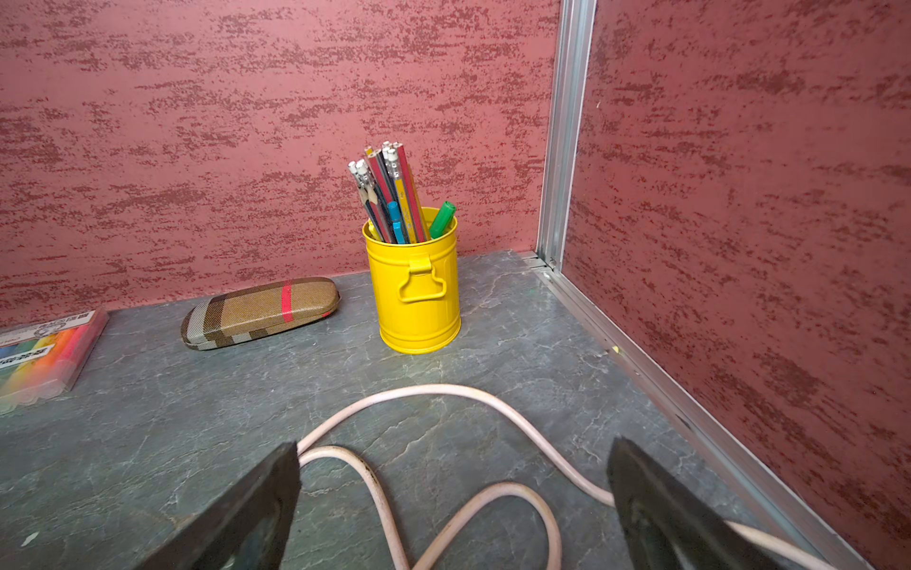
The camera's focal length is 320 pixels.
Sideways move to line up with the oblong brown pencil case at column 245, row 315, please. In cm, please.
left 22.3 cm
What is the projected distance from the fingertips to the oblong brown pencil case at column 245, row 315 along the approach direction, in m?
approximately 0.227 m
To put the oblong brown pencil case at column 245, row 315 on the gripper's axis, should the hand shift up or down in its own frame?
down
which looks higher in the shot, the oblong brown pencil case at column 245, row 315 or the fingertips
the oblong brown pencil case at column 245, row 315
